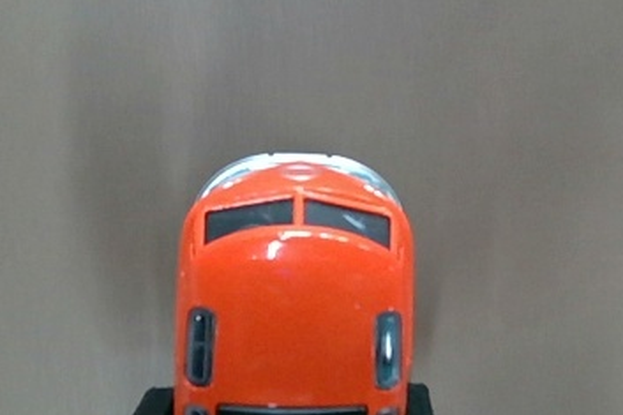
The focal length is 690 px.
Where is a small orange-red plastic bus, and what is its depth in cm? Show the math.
Position in the image: (295, 297)
Opposite edges: (177, 366), (410, 366)
Apparent span = 410 − 177 = 233 px
Actual span ≈ 4.3 cm
Distance = focal length × actual span ÷ apparent span = 690 × 4.3 ÷ 233 = 12.7 cm
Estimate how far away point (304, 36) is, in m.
0.17
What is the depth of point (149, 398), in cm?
15.6
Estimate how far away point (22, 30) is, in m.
0.16
